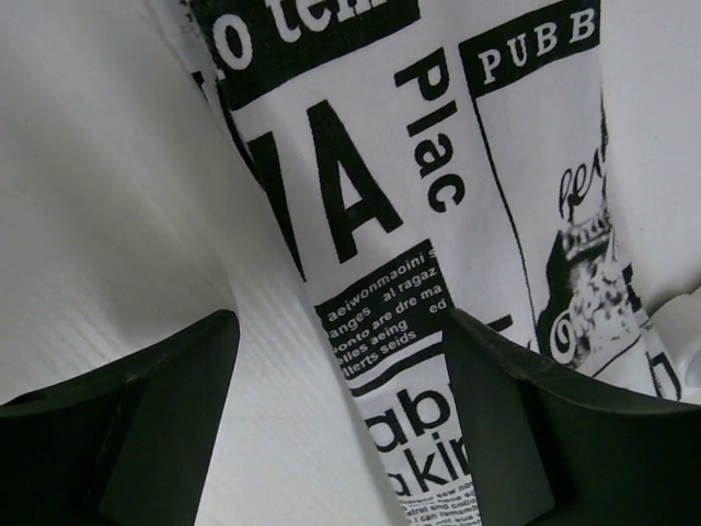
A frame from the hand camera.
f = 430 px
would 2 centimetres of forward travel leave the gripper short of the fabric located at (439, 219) yep
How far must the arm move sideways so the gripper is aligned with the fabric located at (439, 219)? right by 4 centimetres
